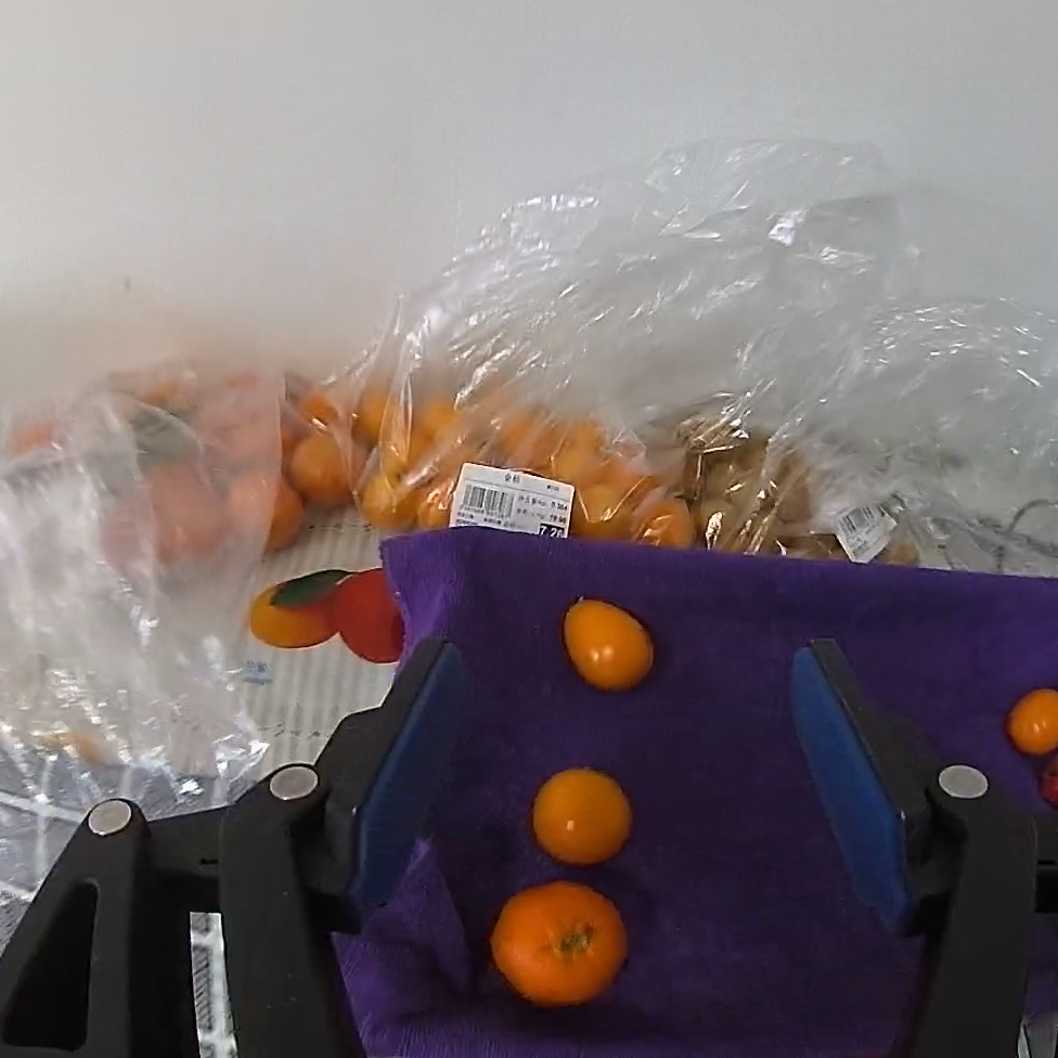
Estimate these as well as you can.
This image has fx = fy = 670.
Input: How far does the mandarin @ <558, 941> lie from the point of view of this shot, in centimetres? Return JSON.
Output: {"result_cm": 16.3}
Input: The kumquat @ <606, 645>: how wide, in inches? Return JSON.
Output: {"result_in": 1.6}
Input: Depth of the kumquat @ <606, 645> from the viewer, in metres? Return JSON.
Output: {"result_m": 0.259}
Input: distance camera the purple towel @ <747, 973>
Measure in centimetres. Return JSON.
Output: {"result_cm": 18.5}
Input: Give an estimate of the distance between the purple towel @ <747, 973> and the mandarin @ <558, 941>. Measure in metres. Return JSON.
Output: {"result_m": 0.076}
